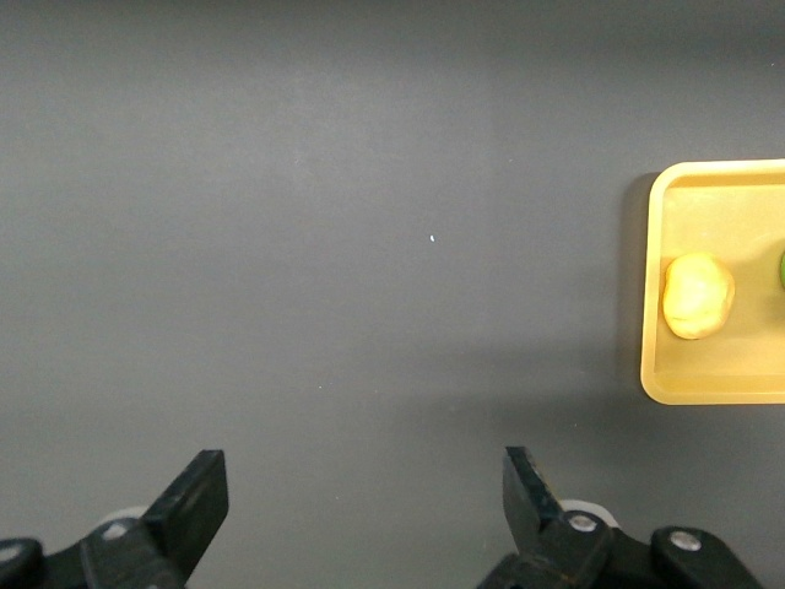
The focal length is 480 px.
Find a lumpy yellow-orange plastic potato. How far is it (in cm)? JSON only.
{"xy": [699, 282], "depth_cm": 48.4}
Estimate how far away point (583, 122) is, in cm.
51.6
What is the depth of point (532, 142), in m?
0.522
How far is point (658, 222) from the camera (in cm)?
49.9
